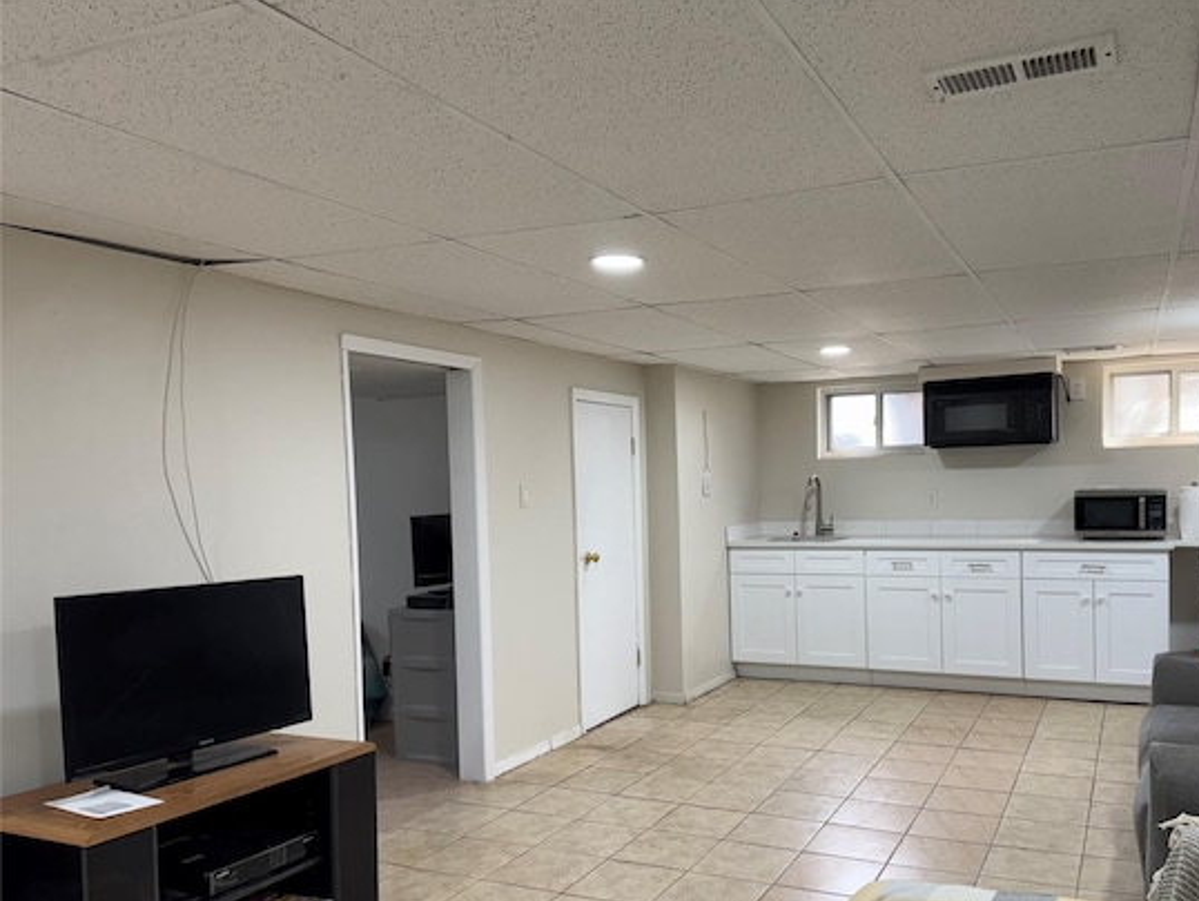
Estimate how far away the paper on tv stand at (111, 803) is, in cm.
246.5
